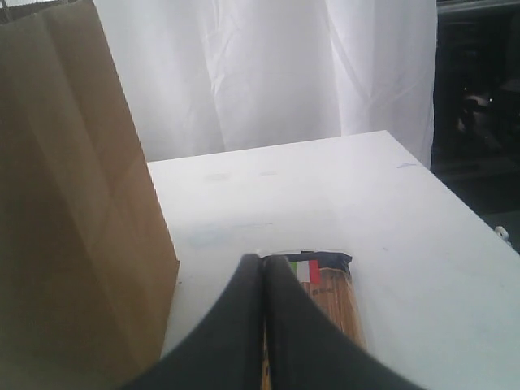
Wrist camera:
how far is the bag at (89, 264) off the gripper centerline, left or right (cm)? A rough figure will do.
10 cm left.
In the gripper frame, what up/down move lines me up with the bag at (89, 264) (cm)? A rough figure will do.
6 cm down.
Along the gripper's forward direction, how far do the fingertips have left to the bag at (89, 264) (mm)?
Around 108 mm.
